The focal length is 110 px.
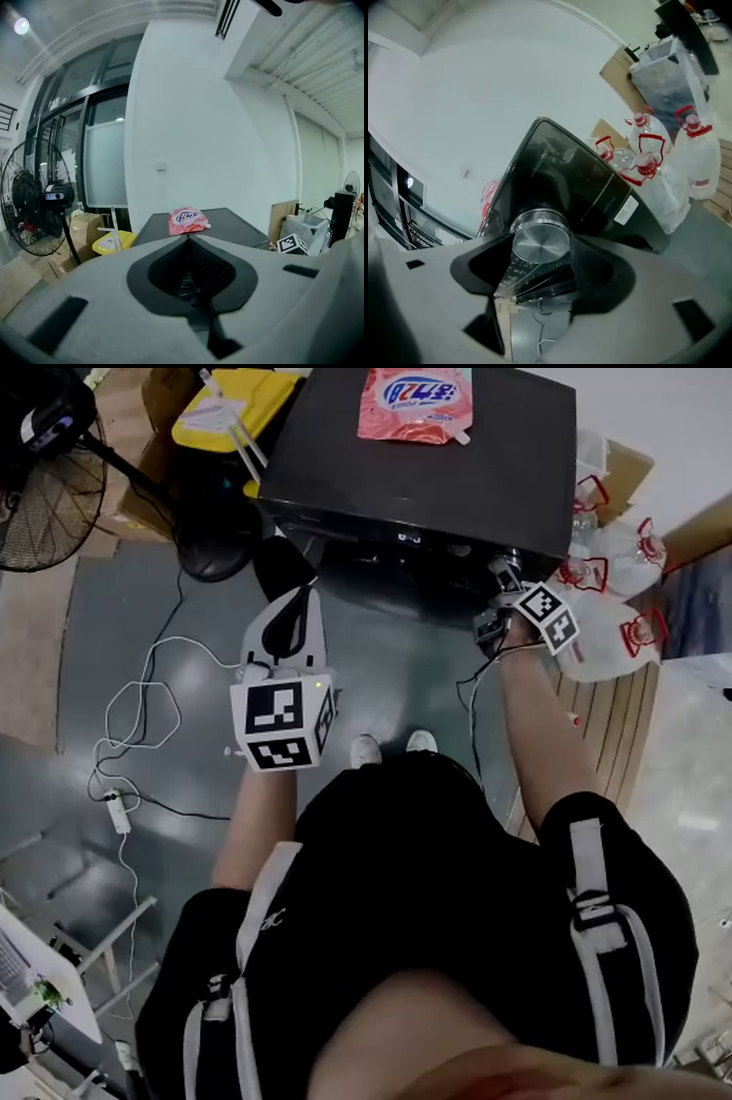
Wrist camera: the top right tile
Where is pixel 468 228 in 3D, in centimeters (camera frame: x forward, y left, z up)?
(138.7, 130.9, -76.6)

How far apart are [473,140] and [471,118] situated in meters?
0.179

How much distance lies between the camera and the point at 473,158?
2.425 ft

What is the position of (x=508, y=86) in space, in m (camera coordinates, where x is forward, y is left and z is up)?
(0.600, 0.287, 0.697)

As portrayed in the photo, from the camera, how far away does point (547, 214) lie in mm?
93

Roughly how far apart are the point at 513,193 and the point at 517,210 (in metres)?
0.017

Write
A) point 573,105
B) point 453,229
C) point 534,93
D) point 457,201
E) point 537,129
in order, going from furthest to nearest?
point 453,229, point 457,201, point 573,105, point 534,93, point 537,129

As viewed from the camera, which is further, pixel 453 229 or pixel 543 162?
pixel 453 229

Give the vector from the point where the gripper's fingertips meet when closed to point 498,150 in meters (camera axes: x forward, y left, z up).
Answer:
(0.654, 0.379, 0.301)

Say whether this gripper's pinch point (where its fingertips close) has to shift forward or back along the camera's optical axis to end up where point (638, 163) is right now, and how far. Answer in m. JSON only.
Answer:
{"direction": "forward", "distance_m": 0.225}

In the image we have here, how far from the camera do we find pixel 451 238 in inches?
53.92

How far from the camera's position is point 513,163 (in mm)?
90

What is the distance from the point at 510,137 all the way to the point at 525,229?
80.8 centimetres

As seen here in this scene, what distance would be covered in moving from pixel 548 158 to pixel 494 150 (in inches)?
32.19

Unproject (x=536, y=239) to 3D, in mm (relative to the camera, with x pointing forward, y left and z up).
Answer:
(86, 11, -49)

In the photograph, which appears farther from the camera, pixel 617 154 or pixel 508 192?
pixel 617 154

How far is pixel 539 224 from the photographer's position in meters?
0.083

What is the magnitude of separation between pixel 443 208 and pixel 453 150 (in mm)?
1177

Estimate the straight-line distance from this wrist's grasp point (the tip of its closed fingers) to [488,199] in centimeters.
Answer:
29.3

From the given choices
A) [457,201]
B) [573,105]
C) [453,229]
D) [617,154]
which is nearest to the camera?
[617,154]

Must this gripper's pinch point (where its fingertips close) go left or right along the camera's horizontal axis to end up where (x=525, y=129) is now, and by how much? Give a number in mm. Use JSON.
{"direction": "left", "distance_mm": 161}

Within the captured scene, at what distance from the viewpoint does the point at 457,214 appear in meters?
1.268

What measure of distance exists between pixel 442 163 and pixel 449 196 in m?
0.329

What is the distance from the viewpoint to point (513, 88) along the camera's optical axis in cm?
61.2

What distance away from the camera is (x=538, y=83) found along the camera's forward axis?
630mm

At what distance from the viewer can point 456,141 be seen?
0.655 meters

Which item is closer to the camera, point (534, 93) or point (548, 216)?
point (548, 216)
